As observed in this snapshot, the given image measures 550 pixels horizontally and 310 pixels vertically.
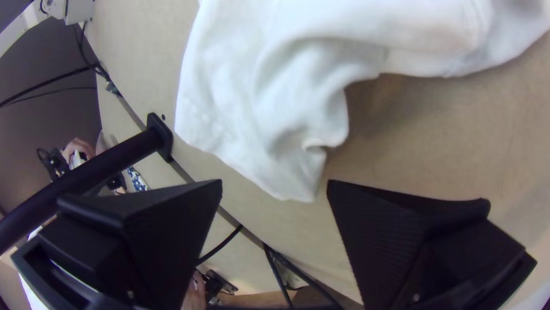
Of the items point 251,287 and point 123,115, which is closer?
point 123,115

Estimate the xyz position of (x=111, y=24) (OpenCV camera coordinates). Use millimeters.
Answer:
(-238, -176, 195)

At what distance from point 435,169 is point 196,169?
214 mm

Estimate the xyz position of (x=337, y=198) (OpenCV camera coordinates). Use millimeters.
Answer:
(31, 23, 105)

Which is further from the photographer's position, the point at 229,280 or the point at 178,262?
the point at 229,280

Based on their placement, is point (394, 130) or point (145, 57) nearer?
point (394, 130)

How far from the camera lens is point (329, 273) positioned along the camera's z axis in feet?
0.660

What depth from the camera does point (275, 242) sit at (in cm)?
21.4

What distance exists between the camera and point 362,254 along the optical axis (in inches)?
3.17

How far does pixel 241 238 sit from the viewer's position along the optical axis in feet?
0.810

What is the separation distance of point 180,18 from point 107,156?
0.150 metres

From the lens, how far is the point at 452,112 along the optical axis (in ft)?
0.276

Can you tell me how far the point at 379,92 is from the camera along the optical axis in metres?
0.102

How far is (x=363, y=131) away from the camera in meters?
0.117

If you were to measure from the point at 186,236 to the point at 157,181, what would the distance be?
270 millimetres

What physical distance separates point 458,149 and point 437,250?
87mm

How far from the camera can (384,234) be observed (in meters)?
0.064

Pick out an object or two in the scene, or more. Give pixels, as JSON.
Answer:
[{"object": "loose sleeve", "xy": [270, 136]}]
